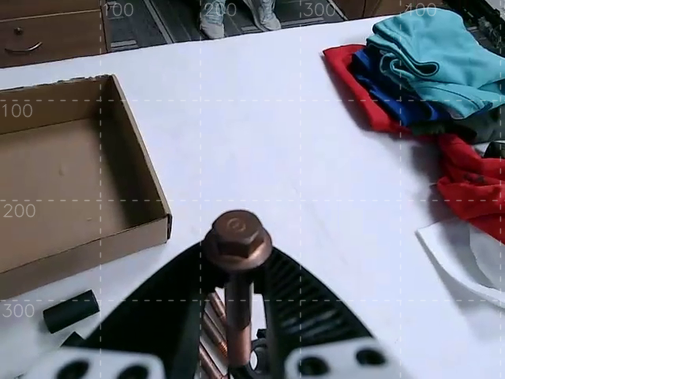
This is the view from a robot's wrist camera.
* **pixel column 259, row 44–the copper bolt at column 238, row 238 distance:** 423 millimetres
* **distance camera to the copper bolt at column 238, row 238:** 106 millimetres
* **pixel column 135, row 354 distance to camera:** 76 millimetres
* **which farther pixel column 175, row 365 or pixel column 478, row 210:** pixel column 478, row 210
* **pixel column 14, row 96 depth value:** 304 millimetres
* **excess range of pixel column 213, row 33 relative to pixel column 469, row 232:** 1060 millimetres
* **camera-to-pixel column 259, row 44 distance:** 475 millimetres
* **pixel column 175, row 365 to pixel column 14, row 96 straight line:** 316 millimetres
